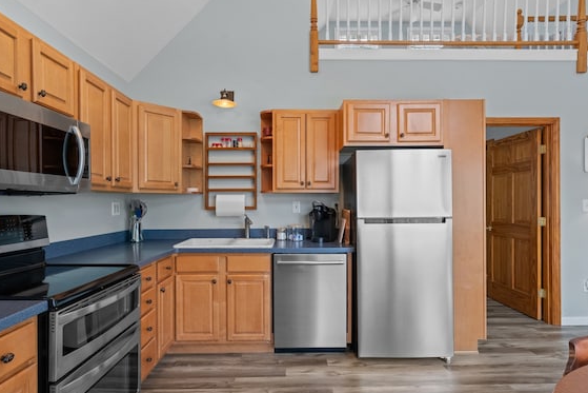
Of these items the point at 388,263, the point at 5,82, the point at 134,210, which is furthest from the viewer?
the point at 134,210

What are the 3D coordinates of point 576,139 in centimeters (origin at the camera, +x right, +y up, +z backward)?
(287, 58, -354)

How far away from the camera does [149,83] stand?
11.6ft

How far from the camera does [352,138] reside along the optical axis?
2993 mm

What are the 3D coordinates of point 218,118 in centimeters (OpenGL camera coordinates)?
(-78, 80, -356)

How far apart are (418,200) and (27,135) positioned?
8.26ft

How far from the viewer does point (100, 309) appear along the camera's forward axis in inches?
64.9

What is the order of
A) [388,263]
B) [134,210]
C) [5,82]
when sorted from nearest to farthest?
[5,82]
[388,263]
[134,210]

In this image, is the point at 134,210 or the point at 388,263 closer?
the point at 388,263

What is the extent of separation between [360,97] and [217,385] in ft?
9.36

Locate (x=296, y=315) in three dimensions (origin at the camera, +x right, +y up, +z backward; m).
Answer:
(0.02, -0.98, -2.86)

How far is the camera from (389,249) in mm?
2767

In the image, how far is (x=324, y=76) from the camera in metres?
3.55

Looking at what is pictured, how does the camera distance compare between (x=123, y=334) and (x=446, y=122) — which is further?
(x=446, y=122)

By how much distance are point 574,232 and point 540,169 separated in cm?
71

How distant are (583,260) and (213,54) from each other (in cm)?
430

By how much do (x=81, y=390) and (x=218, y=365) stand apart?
1374 millimetres

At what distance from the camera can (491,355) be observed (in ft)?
9.48

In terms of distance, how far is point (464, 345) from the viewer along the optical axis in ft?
9.63

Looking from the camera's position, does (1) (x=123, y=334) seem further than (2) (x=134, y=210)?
No

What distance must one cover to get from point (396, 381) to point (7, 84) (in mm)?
2910

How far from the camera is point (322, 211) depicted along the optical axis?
3267mm

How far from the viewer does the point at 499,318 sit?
3.76 metres
